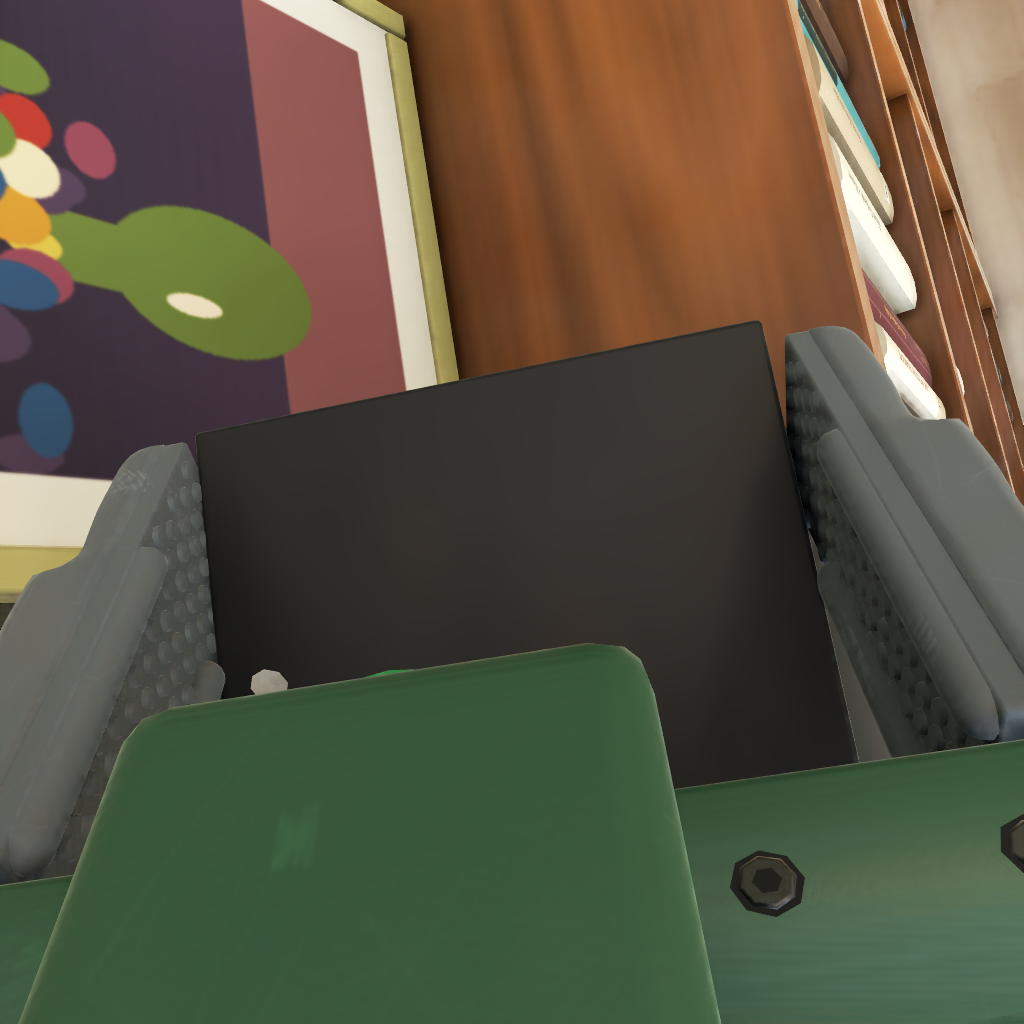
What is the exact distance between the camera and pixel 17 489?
230 mm

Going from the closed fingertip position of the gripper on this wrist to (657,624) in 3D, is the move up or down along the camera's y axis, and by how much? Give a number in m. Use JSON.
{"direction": "down", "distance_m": 0.024}

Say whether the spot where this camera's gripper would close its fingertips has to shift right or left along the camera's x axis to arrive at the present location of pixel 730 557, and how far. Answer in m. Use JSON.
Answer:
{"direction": "right", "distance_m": 0.034}

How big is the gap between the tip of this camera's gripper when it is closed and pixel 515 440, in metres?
0.01

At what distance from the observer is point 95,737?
108mm

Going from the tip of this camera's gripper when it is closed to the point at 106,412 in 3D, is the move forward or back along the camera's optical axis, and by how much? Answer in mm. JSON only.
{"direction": "forward", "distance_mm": 94}

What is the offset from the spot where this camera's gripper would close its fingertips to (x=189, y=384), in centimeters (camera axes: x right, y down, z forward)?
(-8.7, -2.8, 11.6)

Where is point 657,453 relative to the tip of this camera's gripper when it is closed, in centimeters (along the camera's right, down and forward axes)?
(2.4, -0.1, -1.3)

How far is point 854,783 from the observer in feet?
0.23

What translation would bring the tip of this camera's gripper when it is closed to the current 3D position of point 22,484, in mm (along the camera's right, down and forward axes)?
(-112, 2, 73)

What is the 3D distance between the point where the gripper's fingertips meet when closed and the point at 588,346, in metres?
0.19

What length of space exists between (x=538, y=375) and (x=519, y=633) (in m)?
0.04

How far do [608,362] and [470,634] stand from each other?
0.05 meters

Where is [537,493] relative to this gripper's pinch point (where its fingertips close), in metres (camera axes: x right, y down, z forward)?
(0.007, 0.005, -0.012)

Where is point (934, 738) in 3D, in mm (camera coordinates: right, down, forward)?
(45, 24, 104)

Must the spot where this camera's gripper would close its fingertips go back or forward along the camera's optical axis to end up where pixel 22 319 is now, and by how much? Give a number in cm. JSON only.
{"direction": "forward", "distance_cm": 8.3}

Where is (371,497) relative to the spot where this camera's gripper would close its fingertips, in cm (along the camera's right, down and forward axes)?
(-1.9, 0.6, -0.8)

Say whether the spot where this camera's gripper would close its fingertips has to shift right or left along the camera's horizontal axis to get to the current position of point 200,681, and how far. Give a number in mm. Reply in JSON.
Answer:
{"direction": "left", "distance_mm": 42}

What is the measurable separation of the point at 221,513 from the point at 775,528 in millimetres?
84

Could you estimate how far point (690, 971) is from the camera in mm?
41
